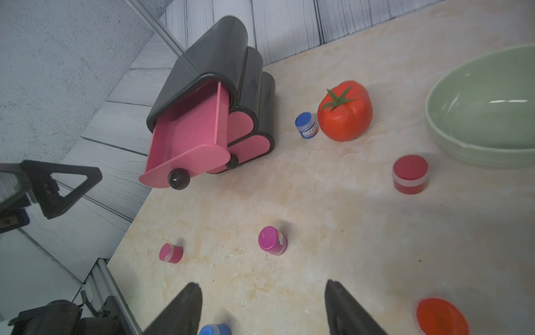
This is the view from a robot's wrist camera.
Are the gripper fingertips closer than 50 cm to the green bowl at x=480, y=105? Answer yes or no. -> yes
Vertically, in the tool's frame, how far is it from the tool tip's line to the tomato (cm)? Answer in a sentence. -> It's 5.1 cm up.
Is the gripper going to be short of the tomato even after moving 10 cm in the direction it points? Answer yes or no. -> yes
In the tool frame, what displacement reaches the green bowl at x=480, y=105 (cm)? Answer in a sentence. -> It's 23.4 cm right, 6.3 cm up and 15.5 cm forward.
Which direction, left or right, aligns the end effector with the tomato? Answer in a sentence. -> Pretty sure it's right.
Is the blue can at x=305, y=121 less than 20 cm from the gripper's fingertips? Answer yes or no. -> no
